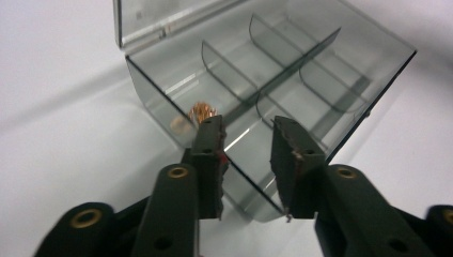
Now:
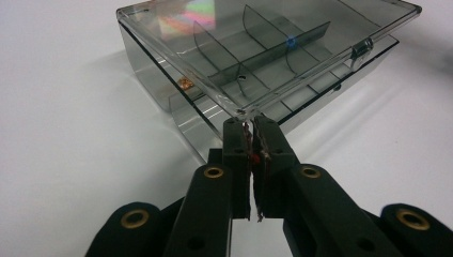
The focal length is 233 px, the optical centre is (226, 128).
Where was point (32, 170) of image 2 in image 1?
hidden
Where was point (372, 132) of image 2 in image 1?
[388, 145]
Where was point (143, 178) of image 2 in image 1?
hidden
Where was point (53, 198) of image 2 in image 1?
out of view
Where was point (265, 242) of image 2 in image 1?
out of view
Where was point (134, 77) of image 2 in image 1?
[142, 109]
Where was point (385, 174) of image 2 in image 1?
[405, 189]
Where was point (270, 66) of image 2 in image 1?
[284, 82]
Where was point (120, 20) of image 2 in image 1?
[127, 56]
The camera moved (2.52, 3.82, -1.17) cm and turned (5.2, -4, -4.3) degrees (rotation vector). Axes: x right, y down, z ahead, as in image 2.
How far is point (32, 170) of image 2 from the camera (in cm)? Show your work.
Match in image 1: hidden, so can't triangulate
Depth ≈ 13.6 cm
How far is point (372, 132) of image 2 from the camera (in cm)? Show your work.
Match in image 1: (388, 145)
Lens distortion: small
Without the rotation = (388, 145) rotated by (-5.2, 4, 4.3) degrees = (413, 182)
Parallax in y = 182 - 132 = 50 px
Pixels from centre = 182 - 128 = 54 px
Depth = (focal length × move down - pixels from centre × move ahead) / parallax = (233 × 3.82 - 54 × (-1.17)) / 50 = (890.06 - (-63.18)) / 50 = 953.24 / 50 = 19.1 cm
